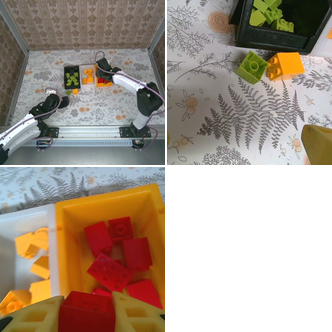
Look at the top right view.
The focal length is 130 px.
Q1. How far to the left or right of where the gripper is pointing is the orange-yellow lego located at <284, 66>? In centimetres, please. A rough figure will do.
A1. 7 centimetres to the right

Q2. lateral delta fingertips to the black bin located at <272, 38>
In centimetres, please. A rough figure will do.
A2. 5 centimetres to the right

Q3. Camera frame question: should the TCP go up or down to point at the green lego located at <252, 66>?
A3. up

